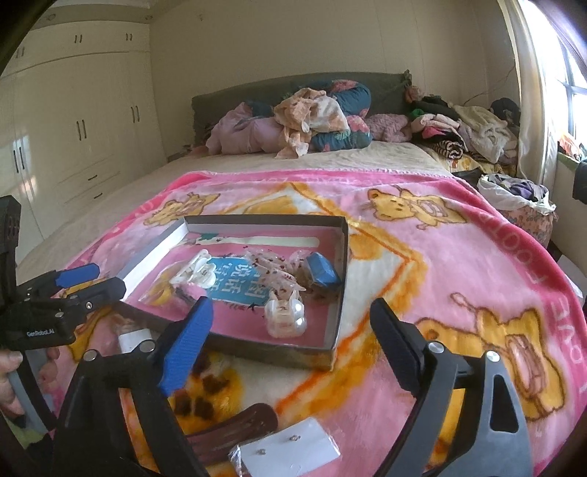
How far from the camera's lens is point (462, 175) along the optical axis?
1.09 m

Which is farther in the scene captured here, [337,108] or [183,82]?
[183,82]

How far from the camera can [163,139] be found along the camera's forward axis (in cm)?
243.5

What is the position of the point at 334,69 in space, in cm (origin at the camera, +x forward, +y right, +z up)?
(165.7, 40.0, 162.6)

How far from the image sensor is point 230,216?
15.26 inches

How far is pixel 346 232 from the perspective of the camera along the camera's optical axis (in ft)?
1.00

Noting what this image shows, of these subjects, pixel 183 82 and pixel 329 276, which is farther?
pixel 183 82

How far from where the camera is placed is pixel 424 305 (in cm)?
21.1

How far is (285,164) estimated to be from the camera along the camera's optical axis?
93.2cm

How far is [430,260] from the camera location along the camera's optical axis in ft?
0.90

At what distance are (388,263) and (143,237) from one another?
486 mm

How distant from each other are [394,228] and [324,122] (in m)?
0.91

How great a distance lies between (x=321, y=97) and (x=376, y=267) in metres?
1.13

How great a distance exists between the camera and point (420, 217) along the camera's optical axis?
38.6 cm

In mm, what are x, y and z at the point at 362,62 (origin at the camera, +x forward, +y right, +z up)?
(1549, 665, 1673)

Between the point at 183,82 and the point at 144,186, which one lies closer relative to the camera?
the point at 144,186

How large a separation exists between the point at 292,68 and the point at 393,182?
195.4 centimetres

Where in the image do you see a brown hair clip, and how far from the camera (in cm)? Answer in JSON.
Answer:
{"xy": [235, 429], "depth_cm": 12.3}

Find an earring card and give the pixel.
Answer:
(290,446)
